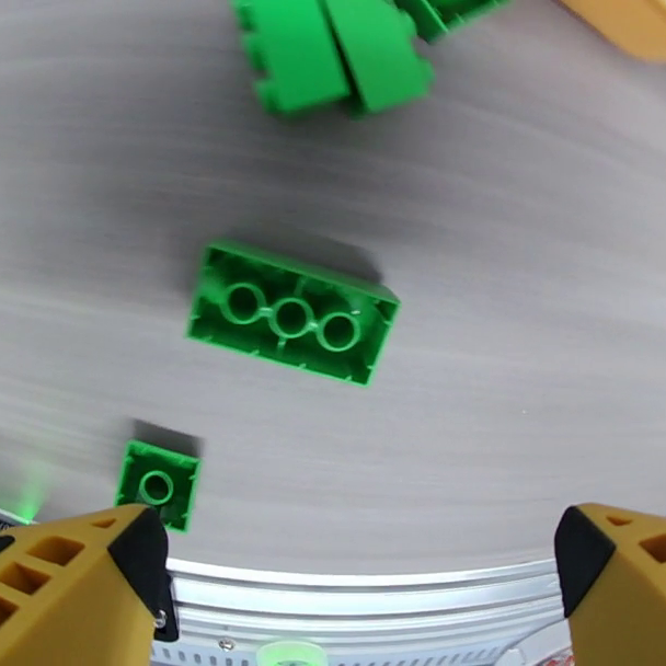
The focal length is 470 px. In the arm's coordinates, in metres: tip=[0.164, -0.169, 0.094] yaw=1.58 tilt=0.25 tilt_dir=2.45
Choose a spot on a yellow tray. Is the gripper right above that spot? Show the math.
Yellow tray: pixel (661, 29)
Going straight down, the gripper lands at: (312, 382)
Gap right in the image ~ 0.105 m
Gap up in the image ~ 0.138 m
Image right, in the arm's axes = (cos(yaw), sin(yaw)) = (cos(1.58), sin(1.58)) = (-0.009, 1.000)
Image up, in the arm's axes = (-sin(yaw), cos(yaw)) = (-1.000, -0.009)
Move = gap right * image right + gap up * image up = 0.105 * (-0.009, 1.000) + 0.138 * (-1.000, -0.009) = (-0.139, 0.104) m
New position = tip + move = (0.164, -0.169) + (-0.139, 0.104) = (0.025, -0.065) m
Distance to move = sqrt((-0.139)**2 + 0.104**2) = 0.174 m
Lined up (within 0.02 m)? 0.174 >= 0.02, so no
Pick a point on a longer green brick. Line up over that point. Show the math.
Longer green brick: pixel (294, 325)
Going straight down, the gripper lands at: (312, 382)
Gap right in the image ~ -0.008 m
Gap up in the image ~ 0.029 m
Image right, in the arm's axes = (cos(yaw), sin(yaw)) = (cos(1.58), sin(1.58)) = (-0.009, 1.000)
Image up, in the arm's axes = (-sin(yaw), cos(yaw)) = (-1.000, -0.009)
Move = gap right * image right + gap up * image up = -0.008 * (-0.009, 1.000) + 0.029 * (-1.000, -0.009) = (-0.029, -0.008) m
New position = tip + move = (0.164, -0.169) + (-0.029, -0.008) = (0.135, -0.177) m
Distance to move = sqrt((-0.029)**2 + (-0.008)**2) = 0.030 m
Lined up to begin with (within 0.02 m)? 0.030 >= 0.02, so no
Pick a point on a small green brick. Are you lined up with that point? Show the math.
Small green brick: pixel (158, 484)
Going straight down, the gripper lands at: (312, 382)
Gap right in the image ~ -0.065 m
Gap up in the image ~ -0.037 m
Image right, in the arm's axes = (cos(yaw), sin(yaw)) = (cos(1.58), sin(1.58)) = (-0.009, 1.000)
Image up, in the arm's axes = (-sin(yaw), cos(yaw)) = (-1.000, -0.009)
Move = gap right * image right + gap up * image up = -0.065 * (-0.009, 1.000) + (-0.037) * (-1.000, -0.009) = (0.038, -0.065) m
New position = tip + move = (0.164, -0.169) + (0.038, -0.065) = (0.202, -0.234) m
Distance to move = sqrt(0.038**2 + (-0.065)**2) = 0.075 m
Lined up (within 0.02 m)? 0.075 >= 0.02, so no
